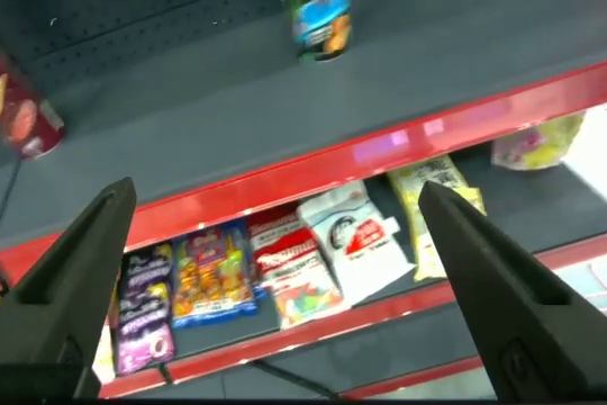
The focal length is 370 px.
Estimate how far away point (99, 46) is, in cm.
51.5
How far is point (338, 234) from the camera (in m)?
0.689
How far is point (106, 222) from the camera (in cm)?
10.2
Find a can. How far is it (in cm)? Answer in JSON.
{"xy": [316, 38], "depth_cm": 40.0}
